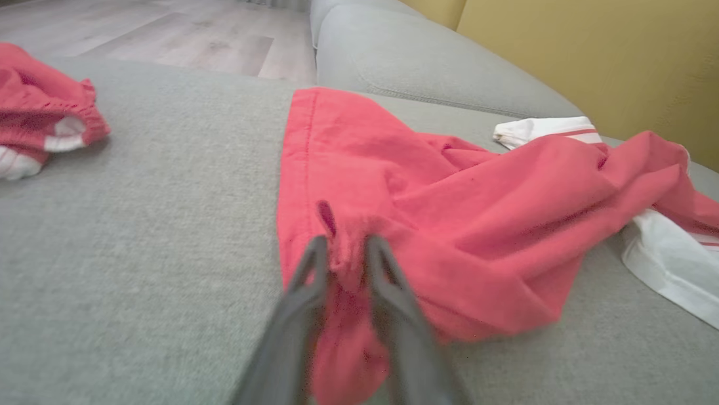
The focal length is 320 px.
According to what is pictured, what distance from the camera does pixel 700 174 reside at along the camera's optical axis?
437mm

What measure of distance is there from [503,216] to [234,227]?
0.147 metres

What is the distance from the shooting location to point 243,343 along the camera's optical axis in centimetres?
12.3

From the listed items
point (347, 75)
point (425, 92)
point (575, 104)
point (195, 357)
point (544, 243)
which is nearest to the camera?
point (195, 357)

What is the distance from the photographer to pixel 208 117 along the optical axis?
252 millimetres

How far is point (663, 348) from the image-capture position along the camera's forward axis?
0.169m

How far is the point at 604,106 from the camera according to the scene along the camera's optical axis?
0.747m

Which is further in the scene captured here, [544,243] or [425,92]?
[425,92]

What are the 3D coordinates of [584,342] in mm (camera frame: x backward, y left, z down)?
(-160, -114, 71)

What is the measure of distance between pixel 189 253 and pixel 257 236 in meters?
0.033

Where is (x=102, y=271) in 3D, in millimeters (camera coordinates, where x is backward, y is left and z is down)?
(-131, 112, 30)

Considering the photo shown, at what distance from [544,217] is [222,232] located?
177 millimetres

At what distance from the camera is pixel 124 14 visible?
6.251ft

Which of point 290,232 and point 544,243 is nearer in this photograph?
point 290,232

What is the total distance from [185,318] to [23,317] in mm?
60

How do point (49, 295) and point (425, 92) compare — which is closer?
point (49, 295)

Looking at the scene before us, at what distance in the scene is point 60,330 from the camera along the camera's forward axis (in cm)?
11.0

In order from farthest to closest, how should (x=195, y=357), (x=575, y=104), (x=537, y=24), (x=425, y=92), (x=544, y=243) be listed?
1. (x=537, y=24)
2. (x=575, y=104)
3. (x=425, y=92)
4. (x=544, y=243)
5. (x=195, y=357)

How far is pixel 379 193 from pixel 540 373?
0.118 m

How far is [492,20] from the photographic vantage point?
1251 mm

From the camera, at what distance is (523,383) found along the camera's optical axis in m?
0.138

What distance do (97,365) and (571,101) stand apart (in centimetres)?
101.8

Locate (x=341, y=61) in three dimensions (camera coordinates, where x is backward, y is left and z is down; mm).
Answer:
(-780, 43, -335)
